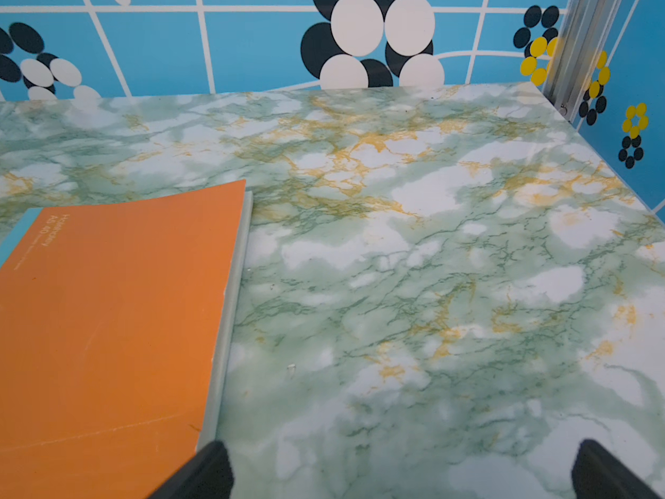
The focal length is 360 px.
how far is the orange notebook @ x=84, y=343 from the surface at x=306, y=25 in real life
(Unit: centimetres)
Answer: Around 34.3 cm.
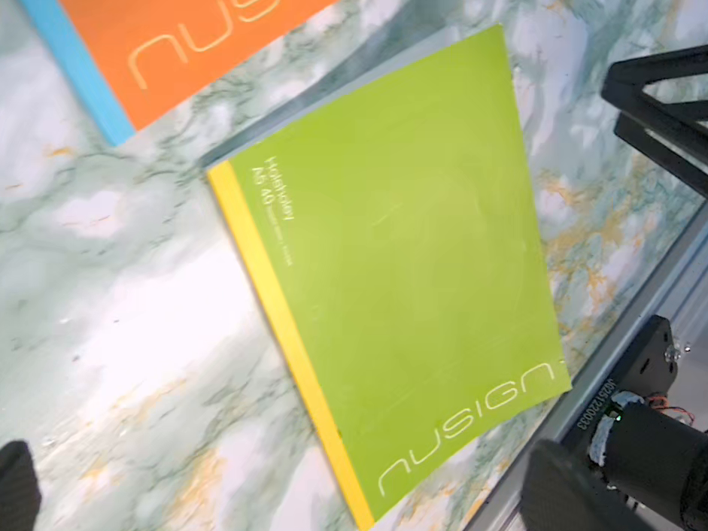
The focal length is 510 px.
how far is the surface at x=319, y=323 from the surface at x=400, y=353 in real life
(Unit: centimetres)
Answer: Around 5.6 cm.
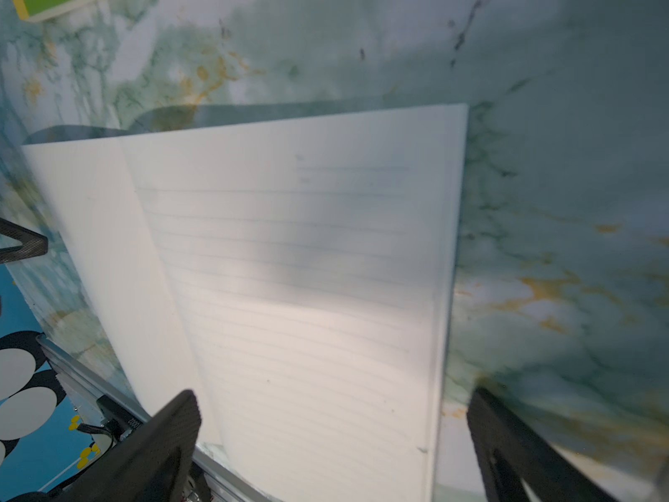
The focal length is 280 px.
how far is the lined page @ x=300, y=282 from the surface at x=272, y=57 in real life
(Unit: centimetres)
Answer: Around 7.3 cm.
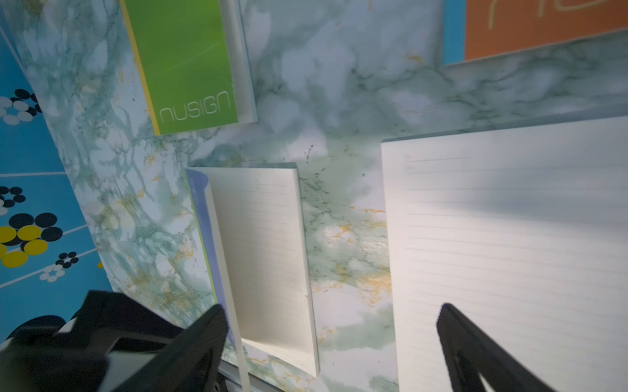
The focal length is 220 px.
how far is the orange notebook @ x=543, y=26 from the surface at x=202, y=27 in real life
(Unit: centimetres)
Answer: Around 22.0 cm.
